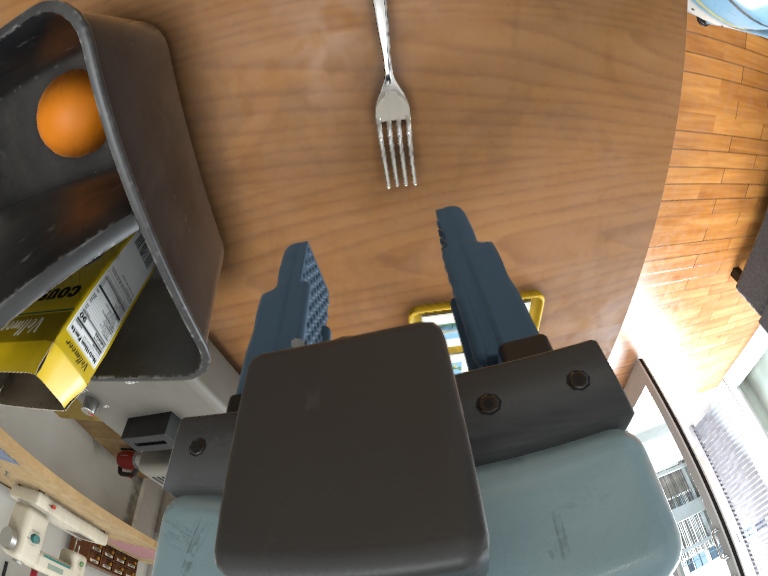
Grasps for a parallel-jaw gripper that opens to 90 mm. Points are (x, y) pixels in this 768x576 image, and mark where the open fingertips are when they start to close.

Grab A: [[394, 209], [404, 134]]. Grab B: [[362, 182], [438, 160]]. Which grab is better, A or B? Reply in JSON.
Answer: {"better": "B", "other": "slips"}

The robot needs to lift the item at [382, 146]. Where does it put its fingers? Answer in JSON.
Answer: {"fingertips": [[368, 164], [427, 155]]}

